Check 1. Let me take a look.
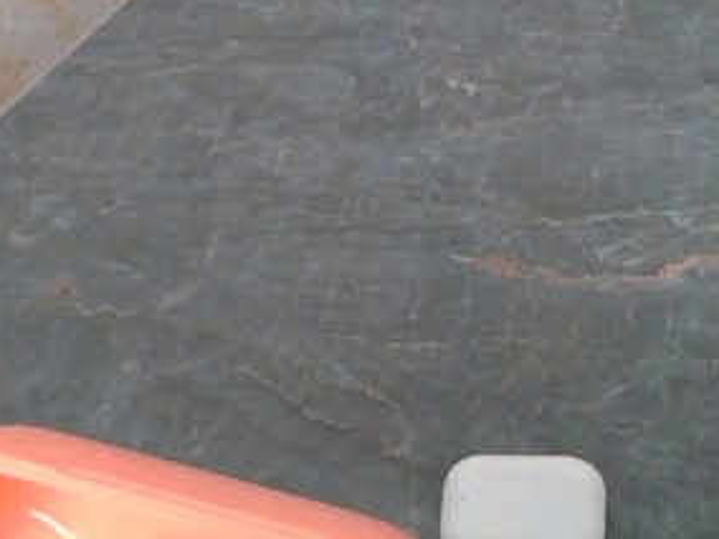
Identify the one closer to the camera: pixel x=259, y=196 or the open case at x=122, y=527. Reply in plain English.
Checking pixel x=259, y=196 against the open case at x=122, y=527, the one with less depth is the open case at x=122, y=527.
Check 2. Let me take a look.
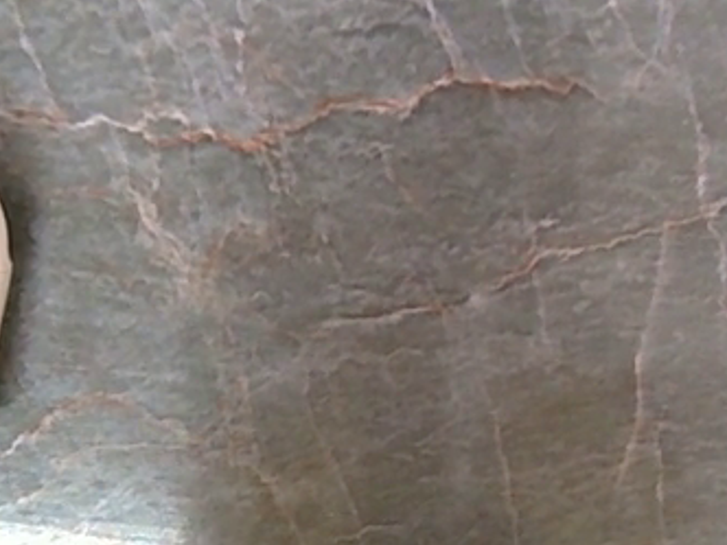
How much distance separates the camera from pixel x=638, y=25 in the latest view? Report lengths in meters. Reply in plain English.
The estimated depth of pixel x=638, y=25 in the latest view from the camera is 0.079 m.
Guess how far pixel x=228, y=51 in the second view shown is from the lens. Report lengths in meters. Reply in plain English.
The distance between the lens and pixel x=228, y=51 in the second view shown is 0.082 m.
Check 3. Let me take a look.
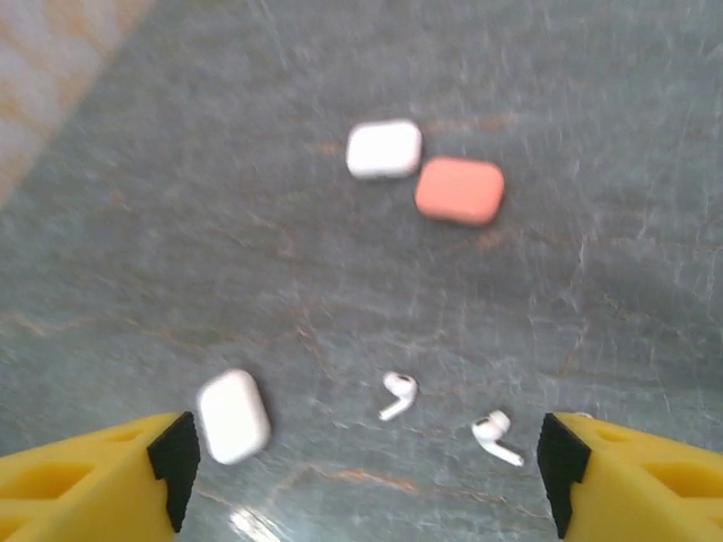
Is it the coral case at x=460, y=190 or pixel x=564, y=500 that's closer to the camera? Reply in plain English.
In the depth comparison of the coral case at x=460, y=190 and pixel x=564, y=500, the closer one is pixel x=564, y=500.
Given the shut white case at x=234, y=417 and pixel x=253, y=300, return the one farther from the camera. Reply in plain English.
Measured from the camera, the farther of the shut white case at x=234, y=417 and pixel x=253, y=300 is pixel x=253, y=300.
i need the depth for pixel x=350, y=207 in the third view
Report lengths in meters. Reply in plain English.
From the lens, pixel x=350, y=207 in the third view is about 0.356 m away.
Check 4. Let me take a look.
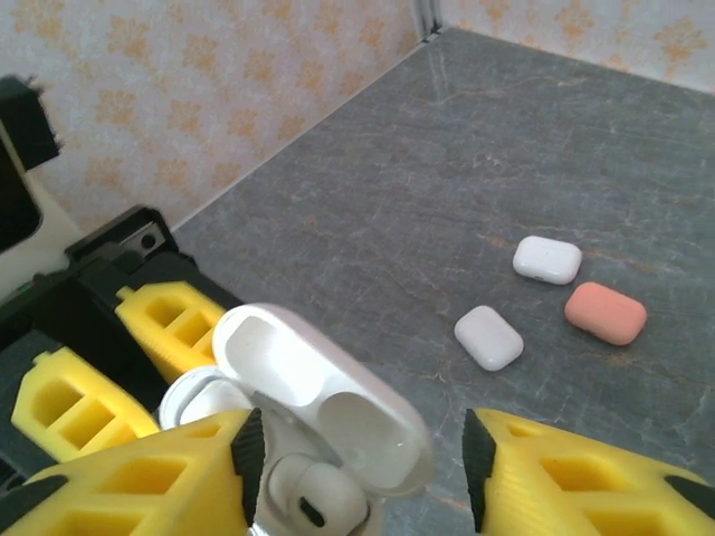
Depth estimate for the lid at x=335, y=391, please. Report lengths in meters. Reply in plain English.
From the look of it, the lid at x=335, y=391 is 0.098 m from the camera.
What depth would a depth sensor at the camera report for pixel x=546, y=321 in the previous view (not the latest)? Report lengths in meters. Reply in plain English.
The z-distance from the camera to pixel x=546, y=321 in the previous view (not the latest) is 0.276 m.
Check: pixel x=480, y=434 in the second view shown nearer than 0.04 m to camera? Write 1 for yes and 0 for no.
0
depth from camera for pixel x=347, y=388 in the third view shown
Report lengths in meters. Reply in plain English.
The depth at pixel x=347, y=388 in the third view shown is 0.302 m.
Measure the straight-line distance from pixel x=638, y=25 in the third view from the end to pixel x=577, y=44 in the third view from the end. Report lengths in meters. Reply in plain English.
A string stretched from pixel x=638, y=25 in the third view from the end to pixel x=577, y=44 in the third view from the end would measure 0.006 m.
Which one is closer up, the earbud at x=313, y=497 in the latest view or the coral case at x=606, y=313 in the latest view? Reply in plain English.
Depth-wise, of the earbud at x=313, y=497 in the latest view and the coral case at x=606, y=313 in the latest view, the nearer is the earbud.
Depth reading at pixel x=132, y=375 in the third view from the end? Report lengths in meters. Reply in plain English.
The distance between the lens and pixel x=132, y=375 in the third view from the end is 0.088 m.
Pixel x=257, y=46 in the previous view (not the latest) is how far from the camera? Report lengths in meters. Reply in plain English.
Pixel x=257, y=46 in the previous view (not the latest) has a depth from the camera of 0.473 m.
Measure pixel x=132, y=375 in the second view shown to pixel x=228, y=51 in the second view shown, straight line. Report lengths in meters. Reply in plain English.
A string stretched from pixel x=132, y=375 in the second view shown to pixel x=228, y=51 in the second view shown would measure 0.033 m.
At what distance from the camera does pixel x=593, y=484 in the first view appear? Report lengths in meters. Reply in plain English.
The camera is separated from pixel x=593, y=484 in the first view by 0.362 m.
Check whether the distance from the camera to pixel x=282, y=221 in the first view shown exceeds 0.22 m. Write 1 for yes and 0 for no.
1
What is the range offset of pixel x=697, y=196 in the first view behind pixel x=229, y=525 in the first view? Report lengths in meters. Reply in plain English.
Subtracting the depth of pixel x=229, y=525 in the first view from that of pixel x=697, y=196 in the first view gives 0.354 m.
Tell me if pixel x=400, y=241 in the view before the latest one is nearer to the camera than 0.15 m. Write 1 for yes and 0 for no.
0
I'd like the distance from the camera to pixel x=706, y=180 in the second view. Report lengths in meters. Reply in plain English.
Along the camera's viewing axis, pixel x=706, y=180 in the second view is 0.081 m out.
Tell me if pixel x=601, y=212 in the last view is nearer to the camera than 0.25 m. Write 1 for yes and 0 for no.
0
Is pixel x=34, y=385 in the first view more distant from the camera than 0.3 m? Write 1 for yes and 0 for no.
1
